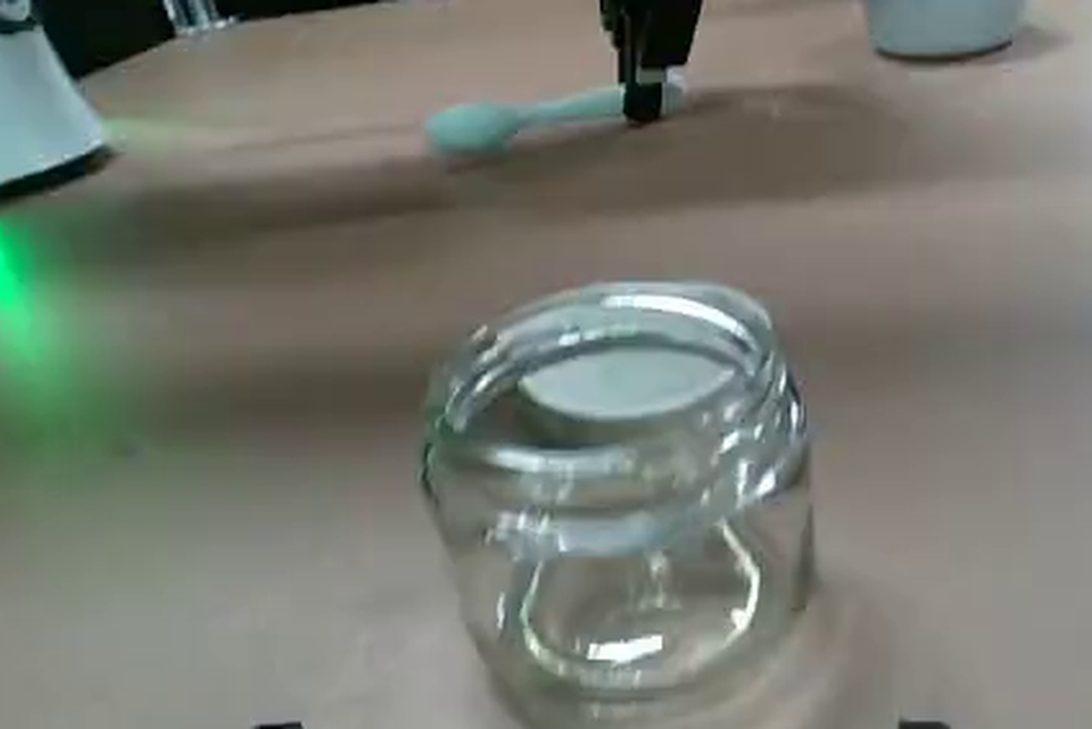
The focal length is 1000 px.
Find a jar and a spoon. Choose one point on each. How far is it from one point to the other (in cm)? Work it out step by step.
Jar: at (619, 434), depth ≈ 20.4 cm
Spoon: at (475, 124), depth ≈ 64.0 cm
Difference in the image plane ≈ 21.0 cm
Depth difference = 64.0 - 20.4 = 43.6 cm
Straight-line distance = √(difference in the image plane² + depth difference²) = √(21.0² + 43.6²) = 48.4 cm
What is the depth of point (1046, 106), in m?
0.541
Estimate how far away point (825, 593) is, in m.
0.241
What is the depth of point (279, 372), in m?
0.387
